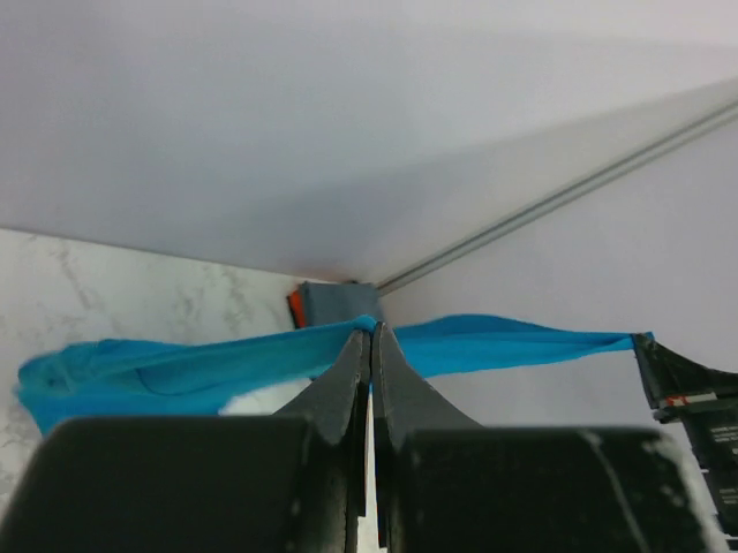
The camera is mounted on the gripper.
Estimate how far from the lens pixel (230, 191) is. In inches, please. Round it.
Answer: The depth is 24 in.
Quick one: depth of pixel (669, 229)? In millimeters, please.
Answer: About 781 mm.
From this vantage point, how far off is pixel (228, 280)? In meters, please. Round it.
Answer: Maybe 0.80 m.
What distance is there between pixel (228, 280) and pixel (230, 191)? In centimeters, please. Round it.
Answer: Close to 23 cm.
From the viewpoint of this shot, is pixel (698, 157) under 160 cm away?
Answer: Yes.
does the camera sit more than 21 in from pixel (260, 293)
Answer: Yes.
